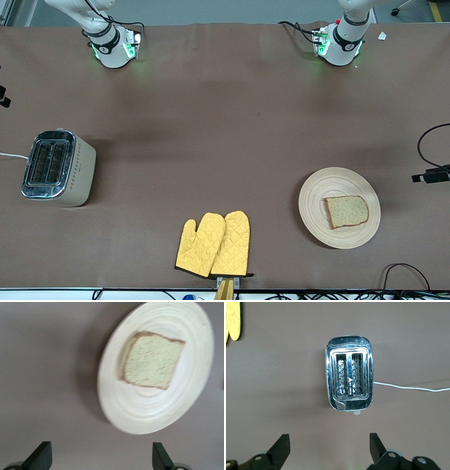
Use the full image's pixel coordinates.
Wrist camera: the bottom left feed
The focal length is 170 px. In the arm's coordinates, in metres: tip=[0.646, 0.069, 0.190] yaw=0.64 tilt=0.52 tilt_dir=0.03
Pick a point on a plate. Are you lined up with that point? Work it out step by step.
Plate: pixel (191, 381)
Spot straight below the gripper: (64, 388)
Gap right in the picture ≈ 0.323 m
Gap up in the picture ≈ -0.036 m (measured parallel to the ground, though from here the point appears above the landing spot)
Picture right, in the arm's axes = (cos(yaw), sin(yaw)) = (cos(0.64), sin(0.64)) = (0.802, 0.597)
Picture up, in the arm's axes = (-sin(yaw), cos(yaw)) = (-0.597, 0.802)
Move = gap right * picture right + gap up * picture up = 0.323 * (0.802, 0.597) + (-0.036) * (-0.597, 0.802) = (0.281, 0.164) m
Target = tip + move = (0.646, 0.069) + (0.281, 0.164) = (0.927, 0.233) m
Distance to move = sqrt(0.281^2 + 0.164^2) = 0.325 m
Lined up (within 0.02 m)? 0.325 >= 0.02, so no
